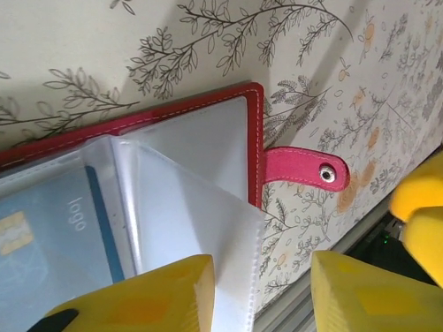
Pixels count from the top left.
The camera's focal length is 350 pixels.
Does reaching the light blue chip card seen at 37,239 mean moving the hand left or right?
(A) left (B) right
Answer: A
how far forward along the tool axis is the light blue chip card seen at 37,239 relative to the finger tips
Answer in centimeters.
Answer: 0.9 centimeters
